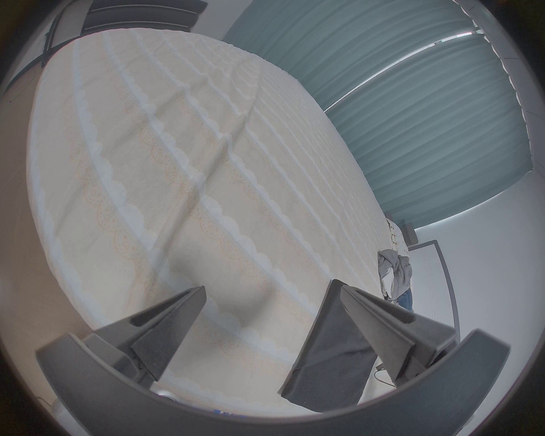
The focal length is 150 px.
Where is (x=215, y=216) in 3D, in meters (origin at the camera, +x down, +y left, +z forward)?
(-0.002, 0.060, 0.150)

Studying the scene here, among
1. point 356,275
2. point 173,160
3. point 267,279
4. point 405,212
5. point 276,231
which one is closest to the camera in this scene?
point 173,160

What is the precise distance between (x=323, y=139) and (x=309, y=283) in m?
0.586

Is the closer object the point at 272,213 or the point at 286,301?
the point at 286,301

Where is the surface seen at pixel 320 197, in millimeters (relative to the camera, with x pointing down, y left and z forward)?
(-47, -112, 329)

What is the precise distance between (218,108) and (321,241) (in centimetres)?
29.9

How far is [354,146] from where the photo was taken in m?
1.296

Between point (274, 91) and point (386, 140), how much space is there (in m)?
1.335

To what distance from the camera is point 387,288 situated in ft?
1.523

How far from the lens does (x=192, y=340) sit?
3.68 inches

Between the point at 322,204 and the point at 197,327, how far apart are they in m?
0.313

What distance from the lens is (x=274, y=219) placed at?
0.208 m

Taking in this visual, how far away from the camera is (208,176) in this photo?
15.8 cm

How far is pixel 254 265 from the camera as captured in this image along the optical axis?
162 millimetres

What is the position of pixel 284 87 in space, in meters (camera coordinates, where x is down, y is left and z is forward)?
(-0.604, -0.058, 0.538)

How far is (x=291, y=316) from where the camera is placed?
6.69 inches

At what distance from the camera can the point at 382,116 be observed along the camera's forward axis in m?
0.998

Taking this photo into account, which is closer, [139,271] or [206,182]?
[139,271]

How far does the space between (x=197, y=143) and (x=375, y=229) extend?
857 millimetres

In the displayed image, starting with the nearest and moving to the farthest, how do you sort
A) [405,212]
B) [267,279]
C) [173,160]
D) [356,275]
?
1. [173,160]
2. [267,279]
3. [356,275]
4. [405,212]

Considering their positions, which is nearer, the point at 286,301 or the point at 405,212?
the point at 286,301

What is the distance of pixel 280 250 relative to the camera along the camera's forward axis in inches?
7.74

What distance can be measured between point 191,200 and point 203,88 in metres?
0.222
